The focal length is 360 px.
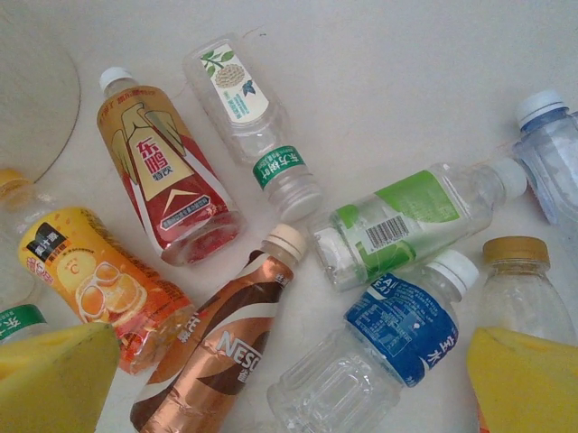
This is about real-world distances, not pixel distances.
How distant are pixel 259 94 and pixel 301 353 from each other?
0.201 metres

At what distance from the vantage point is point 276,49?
13.86 inches

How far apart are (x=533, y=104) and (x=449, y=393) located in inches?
8.94

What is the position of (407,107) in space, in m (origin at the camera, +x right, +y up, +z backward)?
(0.110, 0.099, -0.322)

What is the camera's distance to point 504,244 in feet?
0.806

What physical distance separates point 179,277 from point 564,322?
276mm

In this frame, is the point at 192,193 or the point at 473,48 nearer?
the point at 192,193

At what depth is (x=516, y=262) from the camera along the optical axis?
241mm

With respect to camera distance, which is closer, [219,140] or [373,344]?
[373,344]

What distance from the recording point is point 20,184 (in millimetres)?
295

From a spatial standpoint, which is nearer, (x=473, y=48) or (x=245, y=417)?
(x=245, y=417)

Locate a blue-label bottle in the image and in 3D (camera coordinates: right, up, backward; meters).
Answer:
(388,343), at (0.059, -0.074, -0.206)

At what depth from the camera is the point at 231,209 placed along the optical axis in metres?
0.250

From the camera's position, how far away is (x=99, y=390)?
3.44 inches

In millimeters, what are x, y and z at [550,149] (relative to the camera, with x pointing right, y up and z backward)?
(194, 50, -259)

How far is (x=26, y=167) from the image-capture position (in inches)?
12.14

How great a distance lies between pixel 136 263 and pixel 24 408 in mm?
203

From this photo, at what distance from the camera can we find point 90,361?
83mm
